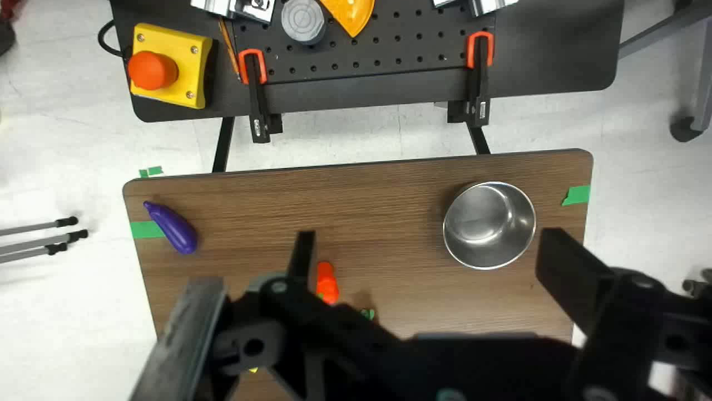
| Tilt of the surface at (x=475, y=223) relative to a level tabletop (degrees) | 4 |
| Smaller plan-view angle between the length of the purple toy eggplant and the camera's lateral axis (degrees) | 53 |
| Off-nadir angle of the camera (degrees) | 18 |
